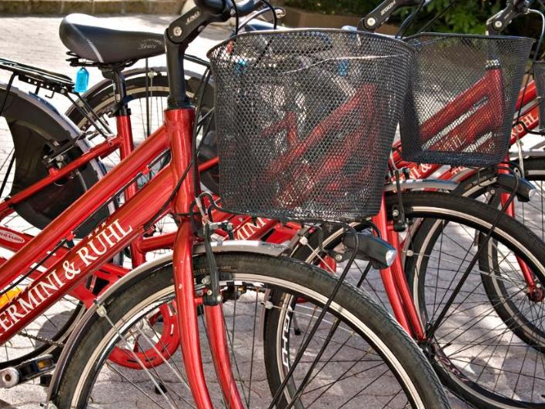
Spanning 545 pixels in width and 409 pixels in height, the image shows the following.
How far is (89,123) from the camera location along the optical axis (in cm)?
402

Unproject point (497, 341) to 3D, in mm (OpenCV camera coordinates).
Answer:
(937, 571, 4444)

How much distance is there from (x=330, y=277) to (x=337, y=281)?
0.08ft

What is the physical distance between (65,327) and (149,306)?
140cm

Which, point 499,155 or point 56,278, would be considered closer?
point 56,278

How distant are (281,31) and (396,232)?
129cm

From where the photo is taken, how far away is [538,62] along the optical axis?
3.59m

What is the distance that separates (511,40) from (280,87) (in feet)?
4.04

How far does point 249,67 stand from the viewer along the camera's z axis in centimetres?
206

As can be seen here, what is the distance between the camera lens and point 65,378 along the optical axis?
235cm

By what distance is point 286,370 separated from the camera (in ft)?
9.99

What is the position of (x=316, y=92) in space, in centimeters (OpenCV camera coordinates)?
(8, -22, 205)

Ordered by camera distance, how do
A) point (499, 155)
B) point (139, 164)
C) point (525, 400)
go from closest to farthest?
point (139, 164)
point (499, 155)
point (525, 400)

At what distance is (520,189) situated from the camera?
10.6 feet

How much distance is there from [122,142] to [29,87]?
2.07 m

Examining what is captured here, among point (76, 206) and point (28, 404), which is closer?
point (76, 206)

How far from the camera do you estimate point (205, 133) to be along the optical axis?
2823 millimetres

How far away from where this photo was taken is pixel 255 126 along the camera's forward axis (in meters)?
2.08

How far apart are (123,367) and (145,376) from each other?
9 centimetres

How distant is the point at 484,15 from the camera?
38.4 feet

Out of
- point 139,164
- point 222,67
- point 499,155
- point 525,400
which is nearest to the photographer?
point 222,67

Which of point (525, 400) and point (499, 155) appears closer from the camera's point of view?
point (499, 155)

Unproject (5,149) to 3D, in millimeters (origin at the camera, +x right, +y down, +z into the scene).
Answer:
(-1140, -237, 4530)
